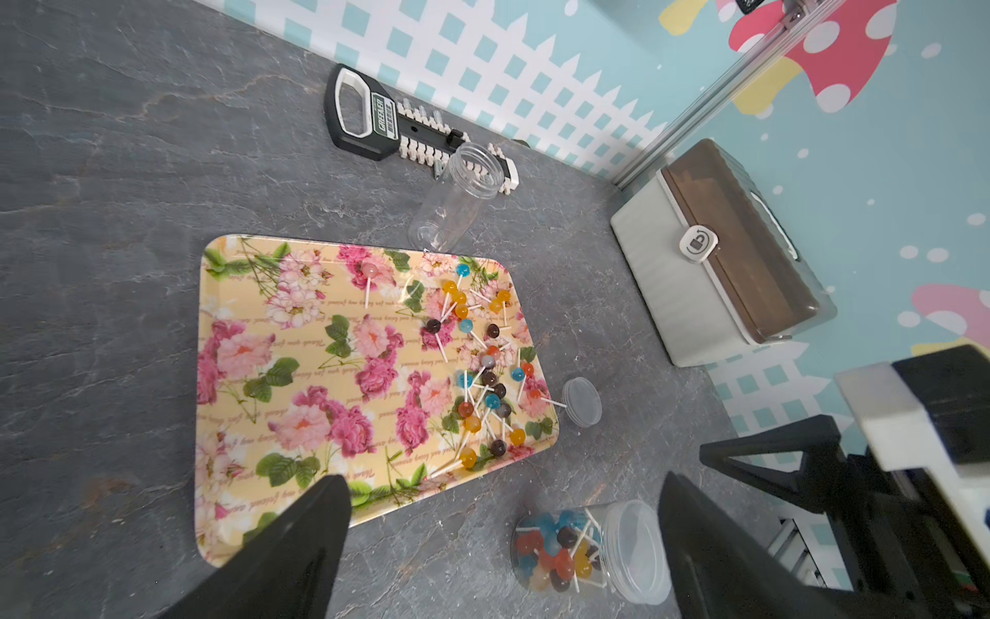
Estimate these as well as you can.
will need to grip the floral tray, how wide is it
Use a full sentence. Width-wise, the floral tray comes in at 11.9 in.
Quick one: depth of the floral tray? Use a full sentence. The floral tray is at a depth of 10.6 in.
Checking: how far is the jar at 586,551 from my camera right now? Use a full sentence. The scene depth at the jar at 586,551 is 9.7 in.
